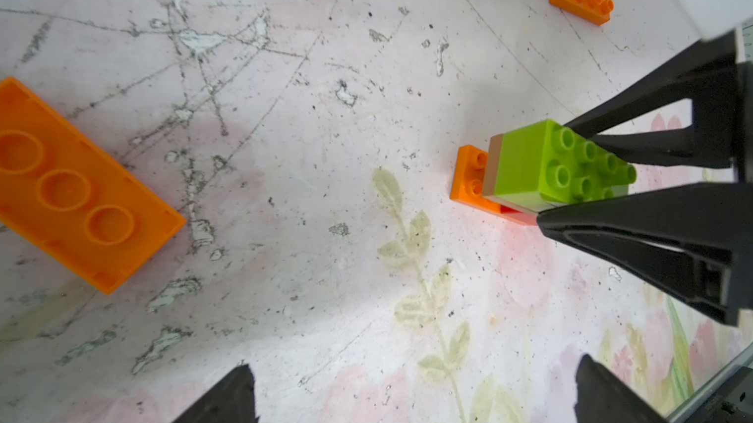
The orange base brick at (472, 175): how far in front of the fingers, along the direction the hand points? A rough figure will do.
119 millimeters from the fingertips.
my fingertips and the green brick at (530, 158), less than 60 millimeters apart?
No
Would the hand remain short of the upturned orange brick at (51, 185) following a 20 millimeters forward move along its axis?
Yes
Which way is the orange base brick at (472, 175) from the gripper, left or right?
Should be right.
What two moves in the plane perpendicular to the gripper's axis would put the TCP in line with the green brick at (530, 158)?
The gripper should go 51 millimeters to the right and 34 millimeters up.
